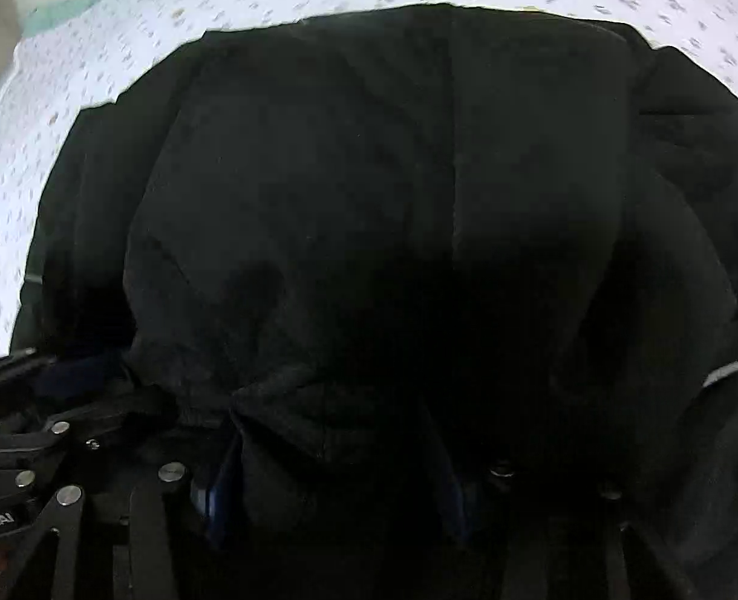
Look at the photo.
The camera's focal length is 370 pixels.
i need the depth for the spot at (74, 103)
(Unit: centimeters) Number only.
Answer:
31.5
i need the depth for the spot at (172, 110)
(Unit: centimeters) Number only.
Answer:
12.8
i need the depth for the spot at (149, 123)
(Unit: centimeters) Number only.
Answer:
13.1
i need the depth for the spot at (126, 63)
(Unit: centimeters) Number only.
Answer:
29.7
i need the depth for the spot at (81, 158)
(Unit: centimeters) Number only.
Answer:
13.8
i need the depth for the spot at (95, 55)
(Unit: centimeters) Number only.
Answer:
35.3
